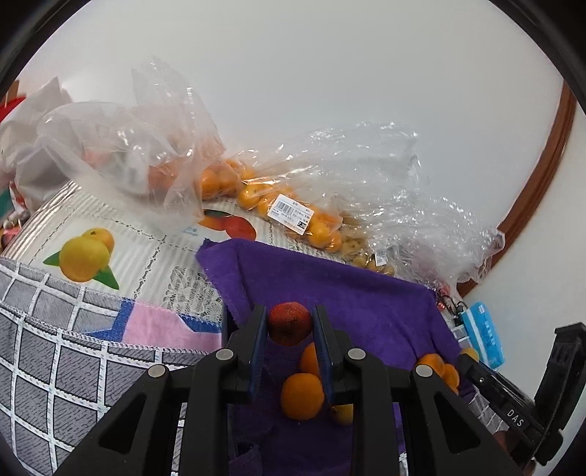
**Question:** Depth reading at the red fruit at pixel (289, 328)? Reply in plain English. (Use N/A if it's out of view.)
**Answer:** 110 mm or so.

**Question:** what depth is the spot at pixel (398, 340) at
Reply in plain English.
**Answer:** Roughly 254 mm from the viewpoint.

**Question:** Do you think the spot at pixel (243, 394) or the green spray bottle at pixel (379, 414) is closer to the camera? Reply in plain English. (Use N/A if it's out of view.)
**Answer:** N/A

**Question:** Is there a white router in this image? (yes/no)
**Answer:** No.

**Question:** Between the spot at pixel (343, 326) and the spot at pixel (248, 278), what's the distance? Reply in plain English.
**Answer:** Close to 116 mm.

